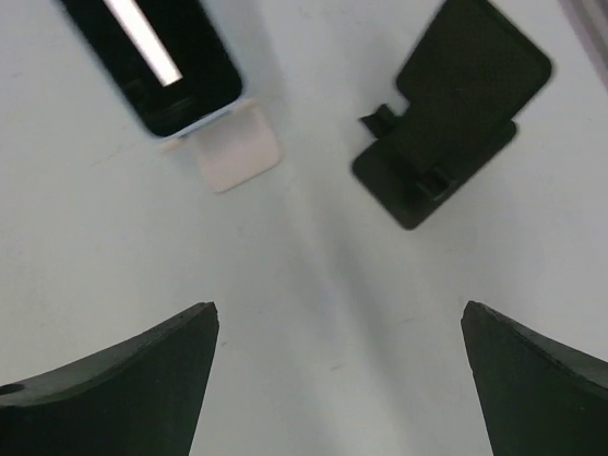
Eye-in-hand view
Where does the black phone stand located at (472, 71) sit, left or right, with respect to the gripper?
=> From what I can see, right.
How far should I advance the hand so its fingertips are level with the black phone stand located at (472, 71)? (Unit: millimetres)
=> It's 132 mm.
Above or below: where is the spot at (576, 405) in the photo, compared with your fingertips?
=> In the photo, the spot at (576, 405) is below the fingertips.
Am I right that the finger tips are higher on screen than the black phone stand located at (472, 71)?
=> No.
